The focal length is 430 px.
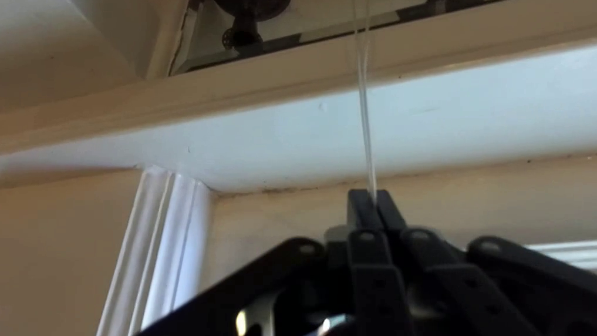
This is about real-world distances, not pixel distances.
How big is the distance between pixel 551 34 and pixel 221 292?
165 mm

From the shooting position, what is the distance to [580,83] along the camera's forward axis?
0.603ft

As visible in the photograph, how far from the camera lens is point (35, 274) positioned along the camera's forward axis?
0.248 m

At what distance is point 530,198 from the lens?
0.227m

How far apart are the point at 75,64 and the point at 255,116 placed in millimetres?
155

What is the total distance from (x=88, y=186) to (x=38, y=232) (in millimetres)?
41

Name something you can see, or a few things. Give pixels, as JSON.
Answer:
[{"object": "blind strings", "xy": [366, 114]}]

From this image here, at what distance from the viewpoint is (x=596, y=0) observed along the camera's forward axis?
0.206 metres

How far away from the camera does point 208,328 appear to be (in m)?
0.091

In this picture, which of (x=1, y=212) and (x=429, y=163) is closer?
(x=429, y=163)

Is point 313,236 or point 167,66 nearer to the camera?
point 313,236

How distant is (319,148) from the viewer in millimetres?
233

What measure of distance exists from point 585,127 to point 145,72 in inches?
10.51

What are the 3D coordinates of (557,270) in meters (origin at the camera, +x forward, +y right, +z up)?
(0.110, 0.065, -0.026)

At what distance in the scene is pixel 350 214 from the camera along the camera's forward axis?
157mm

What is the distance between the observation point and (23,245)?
0.862ft

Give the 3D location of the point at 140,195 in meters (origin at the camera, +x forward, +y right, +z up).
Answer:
(0.252, -0.093, -0.016)
